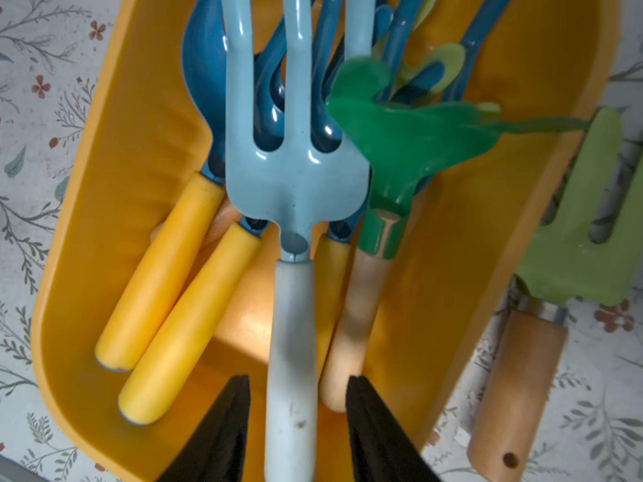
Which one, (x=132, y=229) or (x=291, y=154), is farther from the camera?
(x=132, y=229)

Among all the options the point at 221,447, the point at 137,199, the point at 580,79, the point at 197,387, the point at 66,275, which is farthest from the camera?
the point at 197,387

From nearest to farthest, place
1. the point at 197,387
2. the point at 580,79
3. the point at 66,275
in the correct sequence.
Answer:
the point at 580,79 → the point at 66,275 → the point at 197,387

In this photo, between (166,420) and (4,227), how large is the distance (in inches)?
7.37

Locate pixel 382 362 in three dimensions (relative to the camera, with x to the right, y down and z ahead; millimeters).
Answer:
(30, 57, 140)

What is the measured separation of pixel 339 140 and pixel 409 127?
0.032 m

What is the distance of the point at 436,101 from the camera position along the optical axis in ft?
0.435

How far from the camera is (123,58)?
0.103 meters

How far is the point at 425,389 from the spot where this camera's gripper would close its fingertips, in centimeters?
4.7

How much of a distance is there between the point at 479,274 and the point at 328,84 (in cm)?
9.3

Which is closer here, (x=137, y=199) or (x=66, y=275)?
(x=66, y=275)

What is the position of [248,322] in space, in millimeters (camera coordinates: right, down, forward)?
(-47, 48, 170)

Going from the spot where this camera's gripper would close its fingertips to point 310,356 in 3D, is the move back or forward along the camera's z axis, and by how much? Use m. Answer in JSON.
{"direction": "forward", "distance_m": 0.026}

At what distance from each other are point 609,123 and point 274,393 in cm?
21.0

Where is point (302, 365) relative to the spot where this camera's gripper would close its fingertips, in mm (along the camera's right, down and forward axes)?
(-2, 2, 24)

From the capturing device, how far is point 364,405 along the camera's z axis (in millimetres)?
79

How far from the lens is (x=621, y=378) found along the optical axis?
0.163 meters

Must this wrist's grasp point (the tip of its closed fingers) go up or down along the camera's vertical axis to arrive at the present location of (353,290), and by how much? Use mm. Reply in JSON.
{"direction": "up", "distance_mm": 27}

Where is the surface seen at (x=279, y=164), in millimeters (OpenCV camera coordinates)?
(-19, -31, 116)

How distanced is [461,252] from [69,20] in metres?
0.275

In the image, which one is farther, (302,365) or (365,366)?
(365,366)

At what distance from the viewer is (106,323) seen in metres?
0.132

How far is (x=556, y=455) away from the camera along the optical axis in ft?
0.551

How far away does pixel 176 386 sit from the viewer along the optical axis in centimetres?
13.3

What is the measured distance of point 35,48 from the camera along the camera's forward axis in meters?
0.171

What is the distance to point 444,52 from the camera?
0.123 metres

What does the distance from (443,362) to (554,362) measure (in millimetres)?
84
